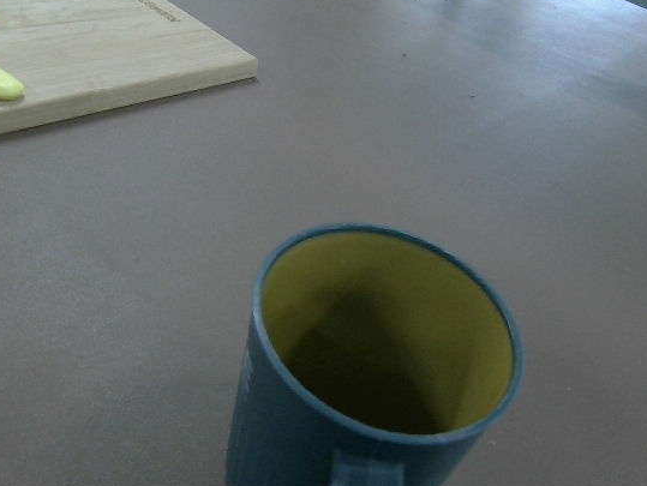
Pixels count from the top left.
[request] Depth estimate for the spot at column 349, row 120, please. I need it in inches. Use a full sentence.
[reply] The camera is separated from the spot at column 349, row 120 by 18.4 in.
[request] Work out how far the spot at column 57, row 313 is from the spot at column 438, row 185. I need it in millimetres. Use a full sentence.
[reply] The estimated distance from the spot at column 438, row 185 to the spot at column 57, row 313 is 276 mm.
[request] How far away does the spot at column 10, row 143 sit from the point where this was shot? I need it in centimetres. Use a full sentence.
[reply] Seen from the camera, the spot at column 10, row 143 lies at a depth of 34.1 cm.
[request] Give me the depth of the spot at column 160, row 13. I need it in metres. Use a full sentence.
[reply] Along the camera's viewing axis, the spot at column 160, row 13 is 0.504 m out.
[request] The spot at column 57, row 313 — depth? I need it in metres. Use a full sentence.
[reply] The range from the camera to the spot at column 57, row 313 is 0.255 m.
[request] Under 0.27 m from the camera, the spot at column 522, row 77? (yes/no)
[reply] No.
